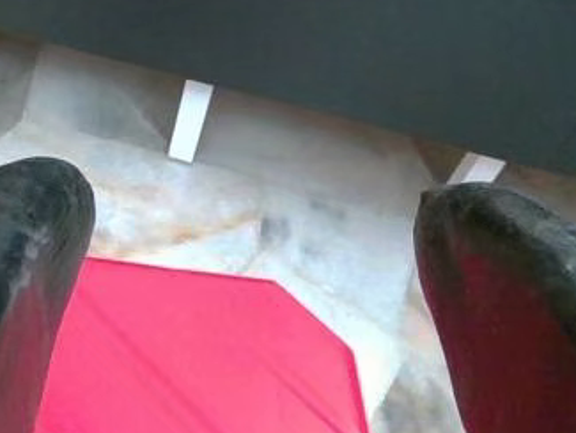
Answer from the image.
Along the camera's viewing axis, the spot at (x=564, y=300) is 7.4 centimetres out.
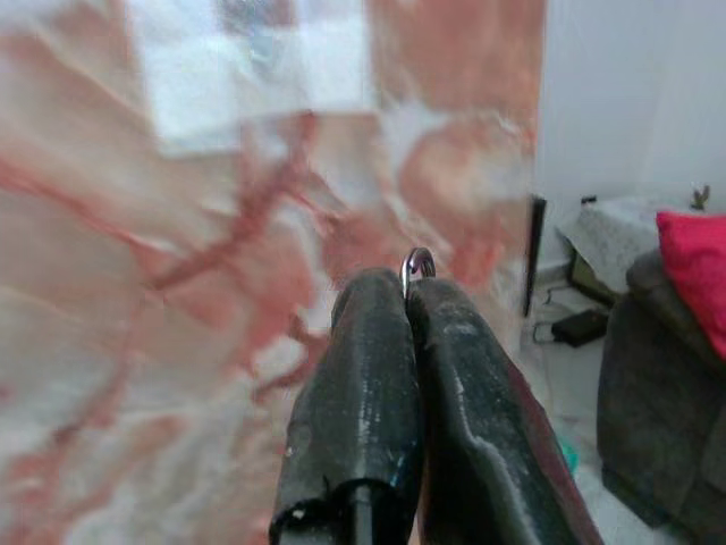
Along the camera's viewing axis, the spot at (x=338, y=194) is 22.9 centimetres out.
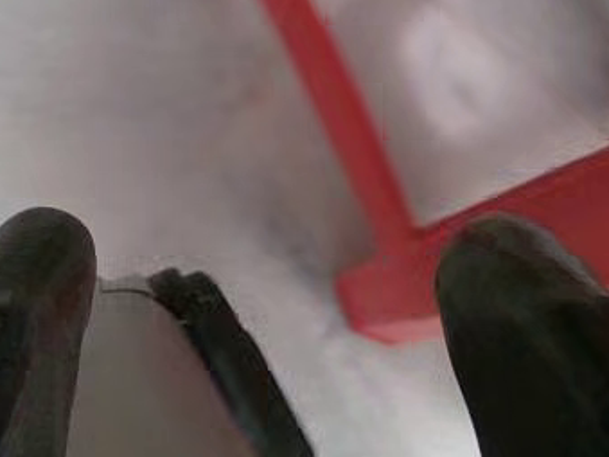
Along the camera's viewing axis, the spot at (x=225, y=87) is 50.4 centimetres out.
